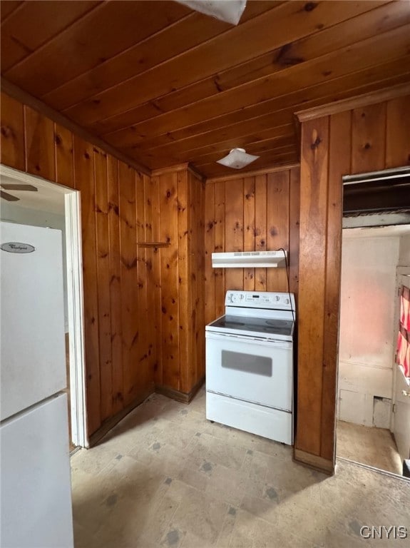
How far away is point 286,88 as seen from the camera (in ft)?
4.01

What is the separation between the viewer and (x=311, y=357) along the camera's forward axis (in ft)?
4.89

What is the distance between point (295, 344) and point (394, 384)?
218 centimetres

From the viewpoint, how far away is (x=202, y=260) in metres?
2.55

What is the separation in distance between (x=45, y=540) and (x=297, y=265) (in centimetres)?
230

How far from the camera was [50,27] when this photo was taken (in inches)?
35.2

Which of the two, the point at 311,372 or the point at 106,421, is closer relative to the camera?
the point at 311,372

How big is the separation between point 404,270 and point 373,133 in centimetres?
194

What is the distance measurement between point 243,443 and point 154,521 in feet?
2.57

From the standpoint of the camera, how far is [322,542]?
1112mm

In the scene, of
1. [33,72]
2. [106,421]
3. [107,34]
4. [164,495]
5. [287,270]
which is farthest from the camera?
[287,270]

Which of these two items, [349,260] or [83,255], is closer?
[83,255]

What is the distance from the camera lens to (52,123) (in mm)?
1396

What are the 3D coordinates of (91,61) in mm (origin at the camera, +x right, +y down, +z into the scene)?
(-525, -985, 1041)

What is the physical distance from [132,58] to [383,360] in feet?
12.8

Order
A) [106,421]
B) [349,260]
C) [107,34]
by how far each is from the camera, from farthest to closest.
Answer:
[349,260]
[106,421]
[107,34]

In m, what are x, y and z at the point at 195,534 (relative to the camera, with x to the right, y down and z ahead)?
(-0.05, 1.32, 1.14)

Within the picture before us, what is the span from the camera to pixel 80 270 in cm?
160

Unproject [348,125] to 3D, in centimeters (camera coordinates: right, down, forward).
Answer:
(86, -89, 135)

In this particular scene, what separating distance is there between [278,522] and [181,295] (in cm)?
164

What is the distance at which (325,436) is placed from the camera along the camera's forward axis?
57.8 inches

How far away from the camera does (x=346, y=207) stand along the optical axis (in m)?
1.86
